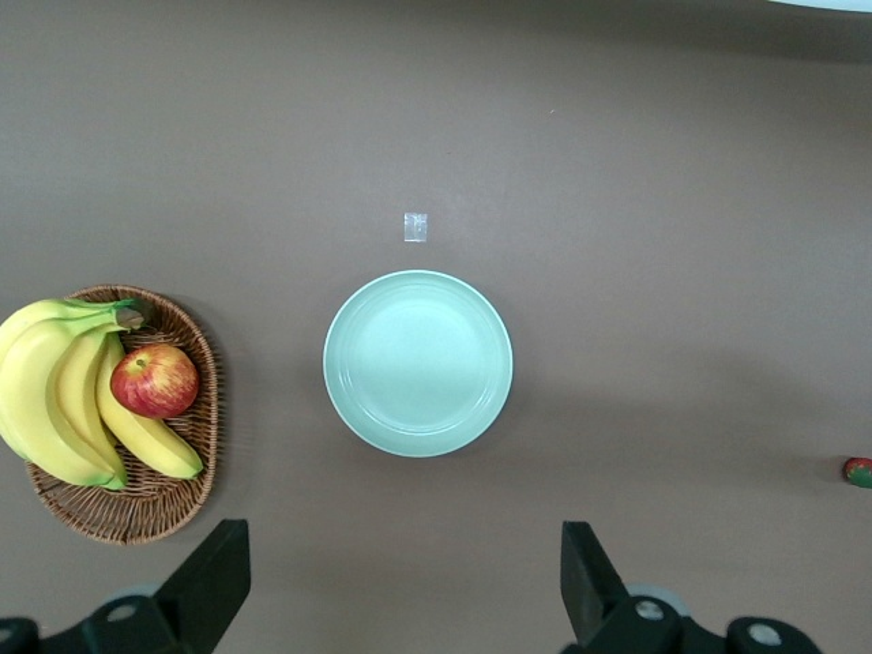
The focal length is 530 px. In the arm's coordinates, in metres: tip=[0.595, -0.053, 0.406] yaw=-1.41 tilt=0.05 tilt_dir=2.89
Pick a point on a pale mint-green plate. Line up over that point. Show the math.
Pale mint-green plate: pixel (418, 346)
Where the gripper would land: (437, 342)
Error right in the picture ≈ -0.020 m
Error up in the picture ≈ -0.005 m
Picture right, in the arm's axes = (cos(yaw), sin(yaw)) = (cos(-1.41), sin(-1.41)) = (0.160, -0.987)
Picture up, in the arm's axes = (-sin(yaw), cos(yaw)) = (0.987, 0.160)
Move = error right × picture right + error up × picture up = -0.020 × (0.160, -0.987) + (-0.005) × (0.987, 0.160) = (-0.008, 0.019) m
New position = tip + move = (0.595, -0.053) + (-0.008, 0.019) = (0.587, -0.034) m
Distance to move = √((-0.008)² + 0.019²) = 0.021 m
Lined up already (within 0.02 m)? 0.021 ≥ 0.02, so no
